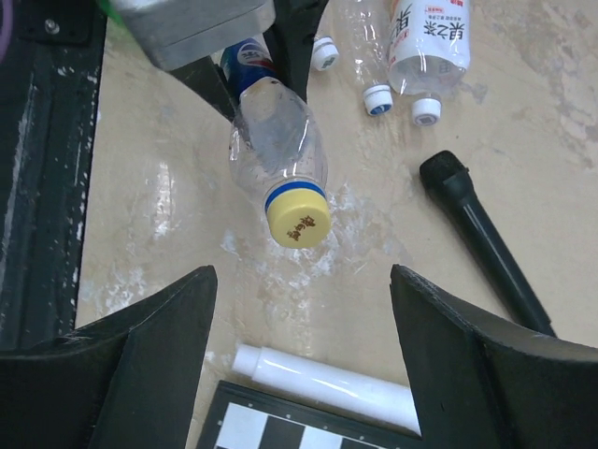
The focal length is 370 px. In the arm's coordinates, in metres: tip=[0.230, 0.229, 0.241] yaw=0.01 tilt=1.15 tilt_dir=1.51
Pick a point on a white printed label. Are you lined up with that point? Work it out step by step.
White printed label: pixel (431, 28)
Where the gripper would land, going straight down: (272, 307)
Gap right in the image ≈ 0.156 m
Gap up in the image ≈ 0.286 m
Image right, in the arm's axes = (cos(yaw), sin(yaw)) = (cos(0.01), sin(0.01)) = (1.000, 0.010)
Image up, in the arm's axes = (-sin(yaw), cos(yaw)) = (-0.010, 1.000)
Move = gap right × image right + gap up × image up = 0.156 × (1.000, 0.010) + 0.286 × (-0.010, 1.000) = (0.153, 0.288) m
New position = tip + move = (0.230, 0.229) + (0.153, 0.288) = (0.383, 0.517) m
Length of the move = √(0.153² + 0.288²) = 0.326 m
Lined up (within 0.02 m)? 0.326 ≥ 0.02, so no
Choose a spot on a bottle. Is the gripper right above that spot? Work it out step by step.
Bottle: pixel (277, 161)
Where the gripper would land, going straight down: (272, 307)
Gap right in the image ≈ -0.010 m
Gap up in the image ≈ 0.061 m
Image right, in the arm's axes = (cos(yaw), sin(yaw)) = (cos(0.01), sin(0.01)) = (1.000, 0.010)
Image up, in the arm's axes = (-sin(yaw), cos(yaw)) = (-0.010, 1.000)
Move = gap right × image right + gap up × image up = -0.010 × (1.000, 0.010) + 0.061 × (-0.010, 1.000) = (-0.011, 0.061) m
New position = tip + move = (0.230, 0.229) + (-0.011, 0.061) = (0.219, 0.290) m
Length of the move = √((-0.011)² + 0.061²) = 0.062 m
Lined up (within 0.02 m)? 0.062 ≥ 0.02, so no
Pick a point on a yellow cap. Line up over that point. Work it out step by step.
Yellow cap: pixel (300, 222)
Where the gripper would land, going straight down: (272, 307)
Gap right in the image ≈ 0.000 m
Gap up in the image ≈ 0.026 m
Image right, in the arm's axes = (cos(yaw), sin(yaw)) = (cos(0.01), sin(0.01)) = (1.000, 0.010)
Image up, in the arm's axes = (-sin(yaw), cos(yaw)) = (-0.010, 1.000)
Move = gap right × image right + gap up × image up = 0.000 × (1.000, 0.010) + 0.026 × (-0.010, 1.000) = (0.000, 0.026) m
New position = tip + move = (0.230, 0.229) + (0.000, 0.026) = (0.230, 0.255) m
Length of the move = √(0.000² + 0.026²) = 0.026 m
Lined up before the move (within 0.02 m)? 0.026 ≥ 0.02, so no
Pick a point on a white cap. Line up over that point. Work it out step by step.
White cap: pixel (426, 109)
Where the gripper would land, going straight down: (272, 307)
Gap right in the image ≈ 0.156 m
Gap up in the image ≈ 0.204 m
Image right, in the arm's axes = (cos(yaw), sin(yaw)) = (cos(0.01), sin(0.01)) = (1.000, 0.010)
Image up, in the arm's axes = (-sin(yaw), cos(yaw)) = (-0.010, 1.000)
Move = gap right × image right + gap up × image up = 0.156 × (1.000, 0.010) + 0.204 × (-0.010, 1.000) = (0.154, 0.206) m
New position = tip + move = (0.230, 0.229) + (0.154, 0.206) = (0.384, 0.435) m
Length of the move = √(0.154² + 0.206²) = 0.257 m
Lined up before the move (within 0.02 m)? 0.257 ≥ 0.02, so no
